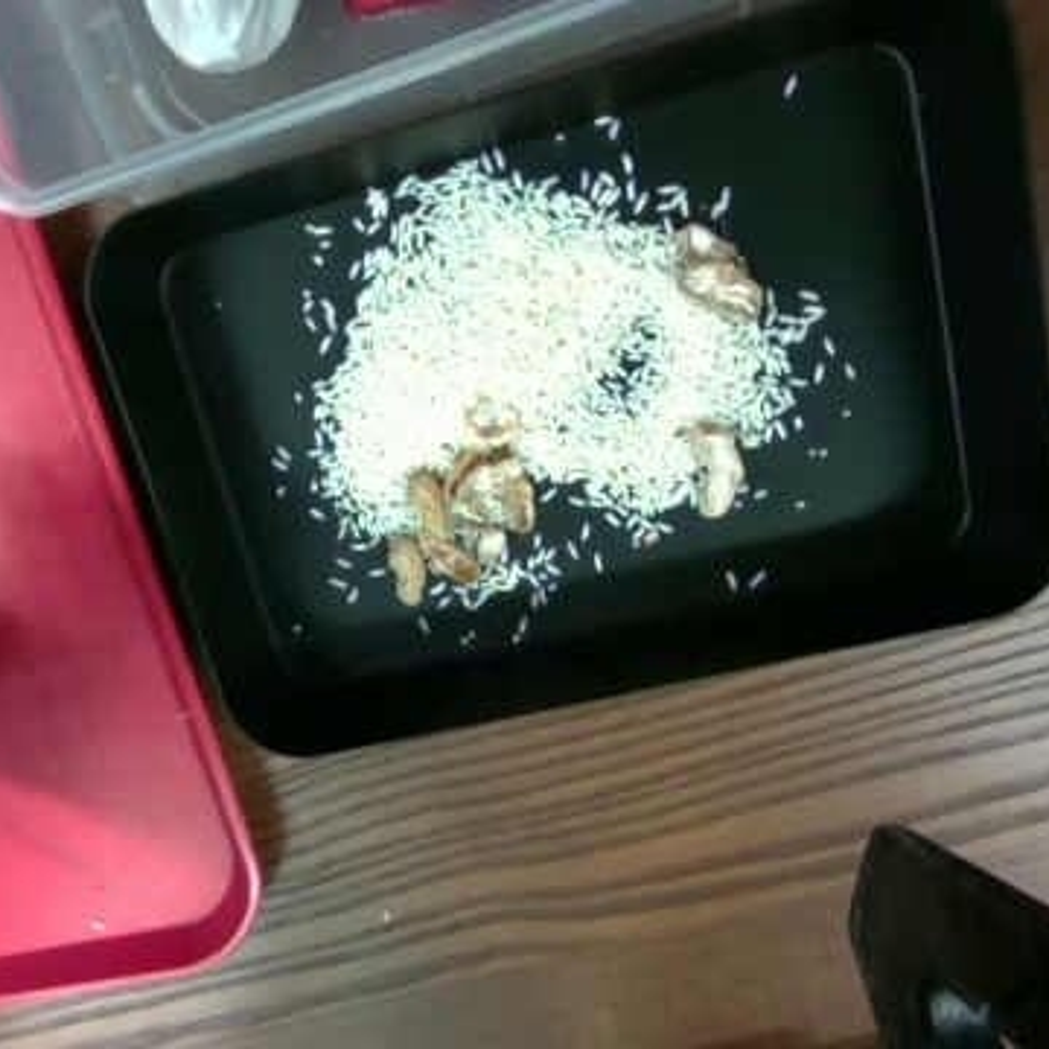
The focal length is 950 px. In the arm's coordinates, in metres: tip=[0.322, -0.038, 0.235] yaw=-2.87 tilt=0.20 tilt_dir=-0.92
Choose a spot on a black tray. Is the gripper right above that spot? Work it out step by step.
Black tray: at (878, 179)
Where the gripper would land: (455, 458)
Gap right in the picture ≈ 0.130 m
Gap up in the picture ≈ 0.090 m
Picture right, in the arm's axes = (cos(yaw), sin(yaw)) = (cos(-2.87), sin(-2.87)) = (-0.963, -0.268)
Picture up, in the arm's axes = (-sin(yaw), cos(yaw)) = (0.268, -0.963)
Move = gap right × picture right + gap up × picture up = 0.130 × (-0.963, -0.268) + 0.090 × (0.268, -0.963) = (-0.101, -0.122) m
New position = tip + move = (0.322, -0.038) + (-0.101, -0.122) = (0.221, -0.160) m
Length of the move = √((-0.101)² + (-0.122)²) = 0.158 m
Lined up (within 0.02 m)? 0.158 ≥ 0.02, so no
